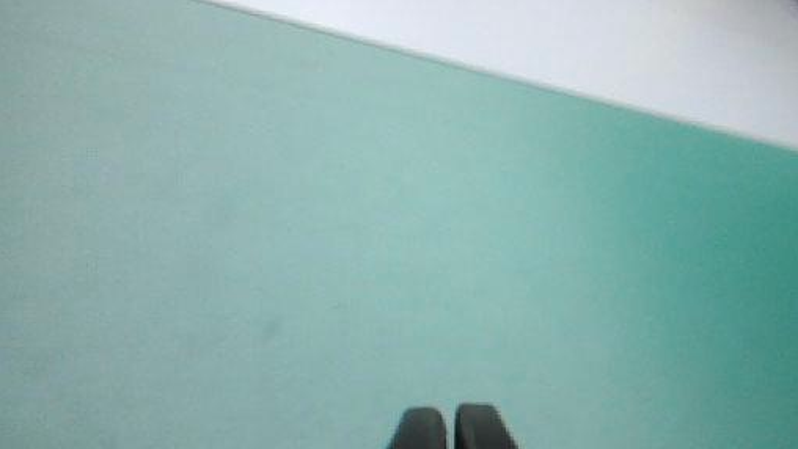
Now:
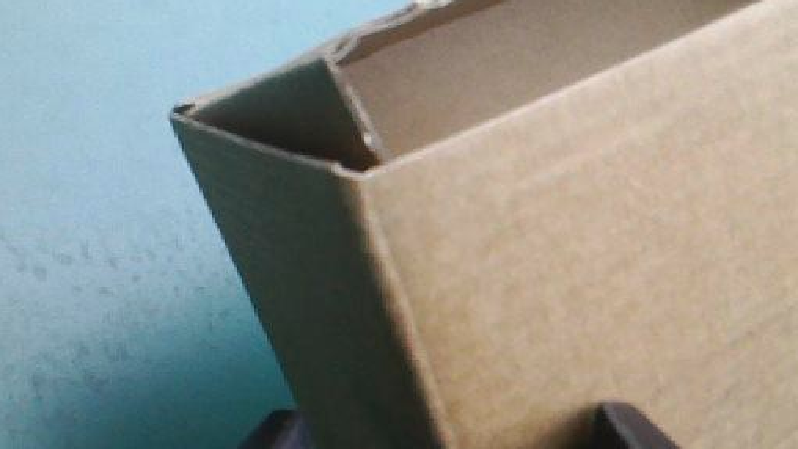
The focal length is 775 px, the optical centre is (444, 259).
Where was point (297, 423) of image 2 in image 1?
on the gripper
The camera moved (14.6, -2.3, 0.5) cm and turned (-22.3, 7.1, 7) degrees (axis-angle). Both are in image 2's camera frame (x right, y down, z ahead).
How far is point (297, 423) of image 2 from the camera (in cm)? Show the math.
In image 1: it moves with the camera, so can't triangulate
Depth by eye ≈ 11.0 cm
